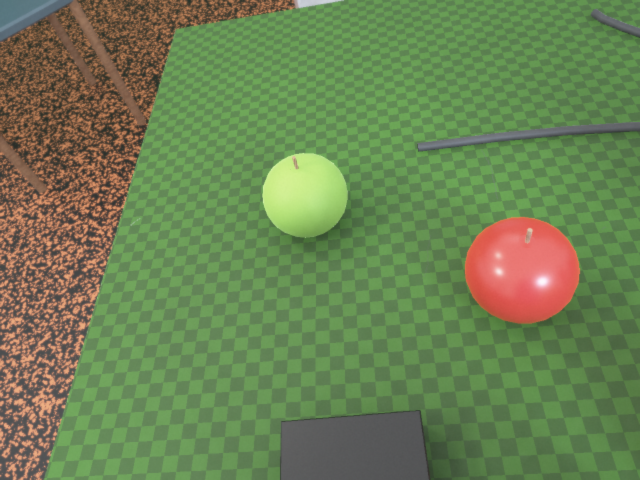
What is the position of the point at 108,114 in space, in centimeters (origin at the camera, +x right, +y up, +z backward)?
(-73.9, 43.9, -179.0)

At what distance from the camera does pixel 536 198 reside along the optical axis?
361 mm

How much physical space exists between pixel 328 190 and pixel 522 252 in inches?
5.03

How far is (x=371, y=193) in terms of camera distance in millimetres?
391

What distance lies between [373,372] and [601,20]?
0.384 m

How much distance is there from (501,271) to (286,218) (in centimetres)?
14.1

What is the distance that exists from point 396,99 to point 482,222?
0.152m

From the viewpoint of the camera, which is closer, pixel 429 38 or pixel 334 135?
pixel 334 135

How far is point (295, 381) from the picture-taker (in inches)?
12.30

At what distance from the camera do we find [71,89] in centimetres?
192.8

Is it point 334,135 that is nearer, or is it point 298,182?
point 298,182

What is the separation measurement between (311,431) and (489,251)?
13.7 centimetres

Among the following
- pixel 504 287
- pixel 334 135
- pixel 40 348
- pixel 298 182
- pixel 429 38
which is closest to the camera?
pixel 504 287

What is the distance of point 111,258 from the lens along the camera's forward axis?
1.305ft

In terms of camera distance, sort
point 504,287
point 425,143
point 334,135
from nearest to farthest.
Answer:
point 504,287
point 425,143
point 334,135

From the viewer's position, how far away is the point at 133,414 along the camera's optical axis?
31.8 cm

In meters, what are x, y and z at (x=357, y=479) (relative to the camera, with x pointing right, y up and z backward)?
(0.018, -0.118, -0.252)

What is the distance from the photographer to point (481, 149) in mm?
398

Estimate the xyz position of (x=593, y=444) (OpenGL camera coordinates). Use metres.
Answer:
(0.141, -0.105, -0.264)

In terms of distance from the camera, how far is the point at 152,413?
0.316 m

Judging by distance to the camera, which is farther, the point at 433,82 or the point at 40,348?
the point at 40,348

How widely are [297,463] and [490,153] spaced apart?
0.265 m

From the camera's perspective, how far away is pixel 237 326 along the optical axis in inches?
13.48
